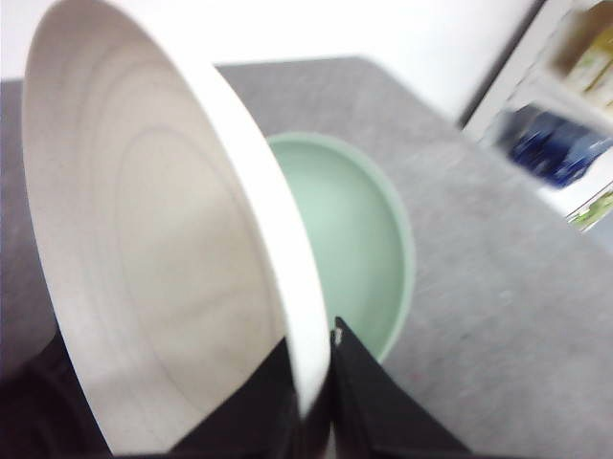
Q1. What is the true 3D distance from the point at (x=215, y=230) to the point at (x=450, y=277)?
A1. 43.4 centimetres

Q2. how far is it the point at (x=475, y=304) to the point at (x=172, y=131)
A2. 45.1 centimetres

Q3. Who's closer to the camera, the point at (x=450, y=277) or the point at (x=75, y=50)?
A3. the point at (x=75, y=50)

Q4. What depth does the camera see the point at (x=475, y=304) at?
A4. 51.1 centimetres

